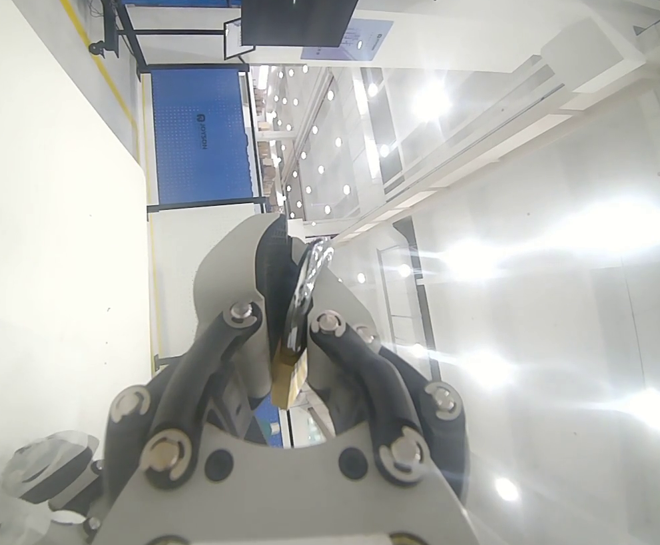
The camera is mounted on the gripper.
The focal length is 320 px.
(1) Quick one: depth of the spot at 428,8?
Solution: about 283.6 cm
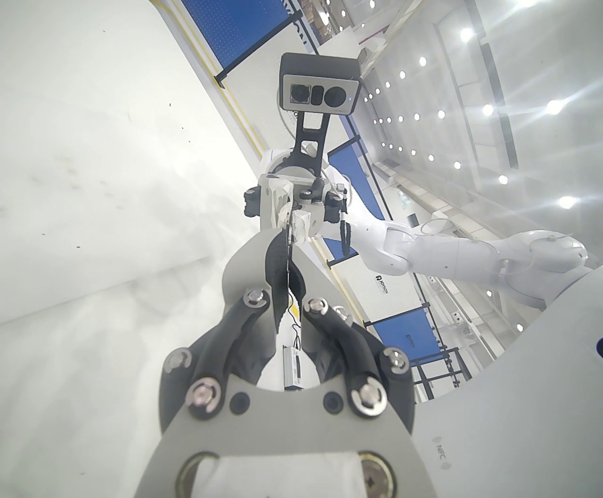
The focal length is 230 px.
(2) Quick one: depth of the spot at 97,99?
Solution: about 25.8 cm
